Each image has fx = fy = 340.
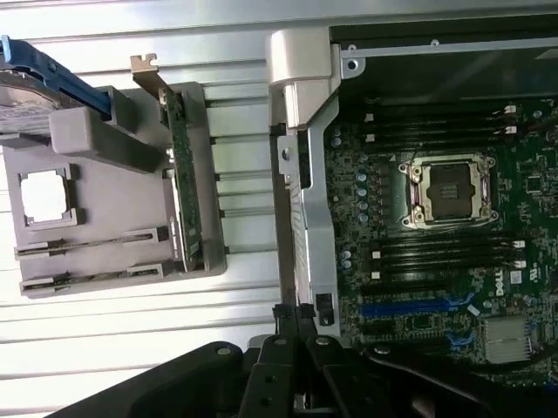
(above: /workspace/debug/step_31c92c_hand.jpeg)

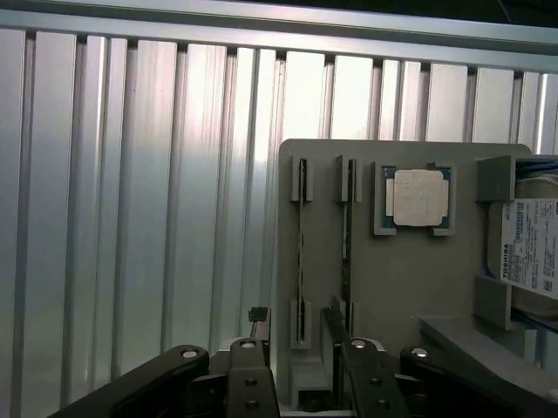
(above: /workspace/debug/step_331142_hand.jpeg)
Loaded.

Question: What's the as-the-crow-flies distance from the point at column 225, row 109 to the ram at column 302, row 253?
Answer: 13.1 cm

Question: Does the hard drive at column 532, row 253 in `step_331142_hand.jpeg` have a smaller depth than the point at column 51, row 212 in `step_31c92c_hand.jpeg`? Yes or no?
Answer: yes

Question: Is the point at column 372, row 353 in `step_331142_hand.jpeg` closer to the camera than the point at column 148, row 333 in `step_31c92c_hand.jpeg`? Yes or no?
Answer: yes

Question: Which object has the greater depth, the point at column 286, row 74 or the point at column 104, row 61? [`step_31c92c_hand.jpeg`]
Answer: the point at column 104, row 61

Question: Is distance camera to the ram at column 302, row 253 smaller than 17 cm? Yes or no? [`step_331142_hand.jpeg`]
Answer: no

